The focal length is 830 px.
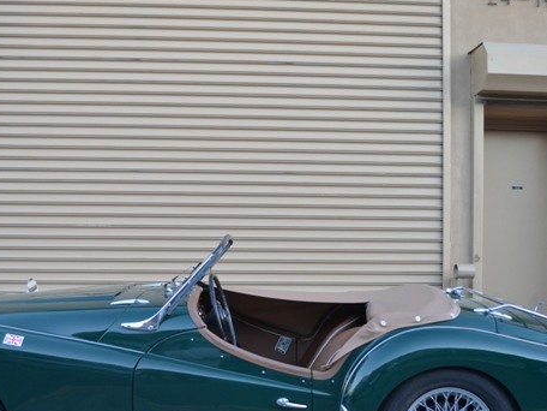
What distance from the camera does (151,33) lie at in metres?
7.65

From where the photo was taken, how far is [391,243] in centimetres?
775

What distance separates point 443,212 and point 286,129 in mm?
1643

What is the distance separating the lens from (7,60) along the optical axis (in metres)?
7.50

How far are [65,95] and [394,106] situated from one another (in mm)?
3025

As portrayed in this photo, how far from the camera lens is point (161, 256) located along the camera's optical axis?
750 centimetres

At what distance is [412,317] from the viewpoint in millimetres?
4382

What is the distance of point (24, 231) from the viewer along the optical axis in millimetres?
7402

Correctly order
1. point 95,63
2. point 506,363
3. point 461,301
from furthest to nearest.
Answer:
point 95,63 → point 461,301 → point 506,363

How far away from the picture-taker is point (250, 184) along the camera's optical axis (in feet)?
25.1

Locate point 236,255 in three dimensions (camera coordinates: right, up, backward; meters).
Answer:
(-0.33, -0.46, -7.59)

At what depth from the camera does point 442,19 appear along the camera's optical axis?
7.97m

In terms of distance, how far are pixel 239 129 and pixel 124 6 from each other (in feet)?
5.06

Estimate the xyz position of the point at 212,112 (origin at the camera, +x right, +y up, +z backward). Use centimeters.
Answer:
(-56, 85, -765)

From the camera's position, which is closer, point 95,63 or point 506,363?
point 506,363

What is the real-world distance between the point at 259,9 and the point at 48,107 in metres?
2.14

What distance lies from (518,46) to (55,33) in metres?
4.21

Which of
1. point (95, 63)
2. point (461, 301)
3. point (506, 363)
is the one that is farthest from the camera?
point (95, 63)

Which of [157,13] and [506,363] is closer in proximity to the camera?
[506,363]

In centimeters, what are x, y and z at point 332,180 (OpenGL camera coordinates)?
(55, 23, -772)

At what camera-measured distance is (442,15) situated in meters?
7.97

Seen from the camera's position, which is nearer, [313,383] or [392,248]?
[313,383]

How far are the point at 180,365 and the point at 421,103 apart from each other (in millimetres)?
4540
